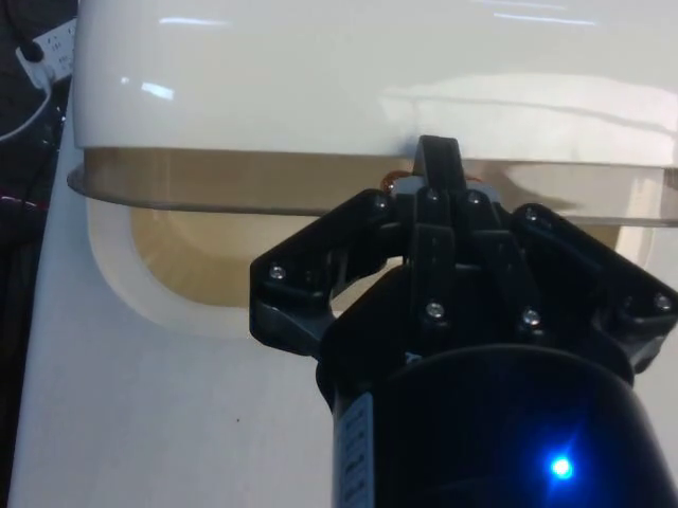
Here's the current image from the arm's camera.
### Which one is more distant from the lens: point (451,156) or point (176,17)?
point (176,17)

### Please estimate how far point (24,340) lies from point (323,484). Measure in centimetres. Round it. Spell it out.
eighty-two centimetres

### What's the straight distance from point (176,17) over to point (250,364)? Measure in centimetres. Round it. Spell it out.
thirty-five centimetres

### Which is further into the scene, point (24,340) or point (185,357)?
point (24,340)

### What is the true 3D distance from point (96,482) to point (185,357)? Measure in centimetres. Round it. Spell it out.
fourteen centimetres

